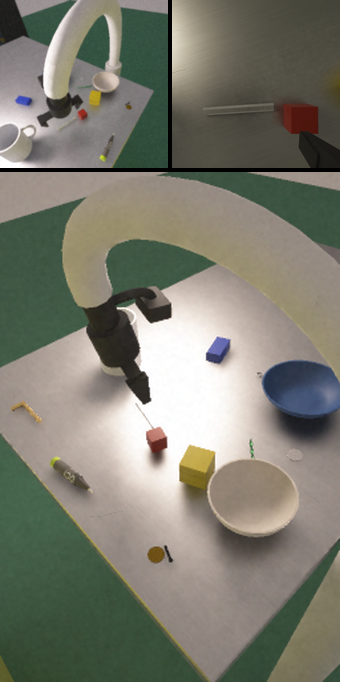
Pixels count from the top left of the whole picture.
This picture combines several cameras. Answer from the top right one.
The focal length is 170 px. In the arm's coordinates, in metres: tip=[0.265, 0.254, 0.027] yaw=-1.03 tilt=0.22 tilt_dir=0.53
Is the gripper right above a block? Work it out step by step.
Block: pixel (301, 118)
Spot straight below the gripper: (230, 117)
Gap right in the image ~ 0.075 m
Gap up in the image ~ 0.004 m
Image right, in the arm's axes = (cos(yaw), sin(yaw)) = (cos(-1.03), sin(-1.03)) = (0.515, -0.857)
Image up, in the arm's axes = (-sin(yaw), cos(yaw)) = (0.857, 0.515)
Move = gap right * image right + gap up * image up = 0.075 * (0.515, -0.857) + 0.004 * (0.857, 0.515) = (0.042, -0.062) m
New position = tip + move = (0.265, 0.254) + (0.042, -0.062) = (0.307, 0.192) m
Distance to move = sqrt(0.042**2 + (-0.062)**2) = 0.075 m
Lined up (within 0.02 m)? 0.075 >= 0.02, so no
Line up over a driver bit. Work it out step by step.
Driver bit: pixel (238, 108)
Spot straight below the gripper: (230, 117)
Gap right in the image ~ 0.010 m
Gap up in the image ~ 0.011 m
Image right, in the arm's axes = (cos(yaw), sin(yaw)) = (cos(-1.03), sin(-1.03)) = (0.515, -0.857)
Image up, in the arm's axes = (-sin(yaw), cos(yaw)) = (0.857, 0.515)
Move = gap right * image right + gap up * image up = 0.010 * (0.515, -0.857) + 0.011 * (0.857, 0.515) = (0.015, -0.003) m
New position = tip + move = (0.265, 0.254) + (0.015, -0.003) = (0.280, 0.251) m
Distance to move = sqrt(0.015**2 + (-0.003)**2) = 0.015 m
Lined up to begin with (within 0.02 m)? 0.015 < 0.02, so yes
